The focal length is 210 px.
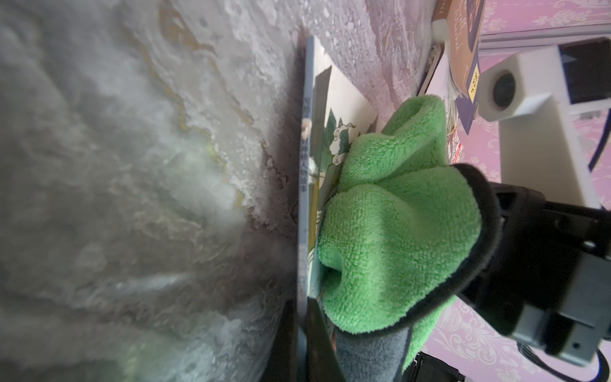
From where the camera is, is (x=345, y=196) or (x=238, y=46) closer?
(x=238, y=46)

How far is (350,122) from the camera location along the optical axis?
0.123 metres

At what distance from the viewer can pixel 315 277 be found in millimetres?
108

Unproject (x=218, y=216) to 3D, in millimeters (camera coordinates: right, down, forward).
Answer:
(-31, 10, 78)

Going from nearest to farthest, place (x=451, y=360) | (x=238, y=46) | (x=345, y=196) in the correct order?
(x=238, y=46)
(x=345, y=196)
(x=451, y=360)

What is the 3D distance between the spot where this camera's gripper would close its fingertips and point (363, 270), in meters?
0.032

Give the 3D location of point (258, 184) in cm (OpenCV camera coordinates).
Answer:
(-1.9, -0.1, 8.8)

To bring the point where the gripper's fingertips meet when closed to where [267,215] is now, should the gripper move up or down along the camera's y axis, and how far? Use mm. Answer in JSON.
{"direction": "up", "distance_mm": 39}

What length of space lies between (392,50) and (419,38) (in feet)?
0.221

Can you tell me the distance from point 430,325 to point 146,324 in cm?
14.2

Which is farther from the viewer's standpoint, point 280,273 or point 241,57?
point 280,273

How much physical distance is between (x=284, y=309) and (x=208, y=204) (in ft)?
0.161

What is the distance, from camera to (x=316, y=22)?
9.1cm

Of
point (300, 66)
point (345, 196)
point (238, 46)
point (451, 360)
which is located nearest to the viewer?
point (238, 46)

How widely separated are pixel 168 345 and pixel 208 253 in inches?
1.26

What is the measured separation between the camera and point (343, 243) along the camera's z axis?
0.103 m

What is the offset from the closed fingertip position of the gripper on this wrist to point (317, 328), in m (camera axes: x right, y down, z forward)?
(0.005, -0.005, -0.021)

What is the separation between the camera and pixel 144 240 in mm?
61

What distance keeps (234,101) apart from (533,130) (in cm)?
17.3

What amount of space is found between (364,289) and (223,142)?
0.283 ft

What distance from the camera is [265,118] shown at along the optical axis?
8.3 centimetres

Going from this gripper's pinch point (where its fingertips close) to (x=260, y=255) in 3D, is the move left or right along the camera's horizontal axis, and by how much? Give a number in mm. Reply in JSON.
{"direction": "left", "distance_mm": 20}

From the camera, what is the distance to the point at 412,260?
0.099 meters

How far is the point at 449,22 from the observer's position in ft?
0.701

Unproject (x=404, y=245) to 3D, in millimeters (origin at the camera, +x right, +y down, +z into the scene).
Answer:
(48, 25, 101)

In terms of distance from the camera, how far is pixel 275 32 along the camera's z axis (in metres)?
0.077

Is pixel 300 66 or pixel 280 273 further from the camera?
pixel 280 273
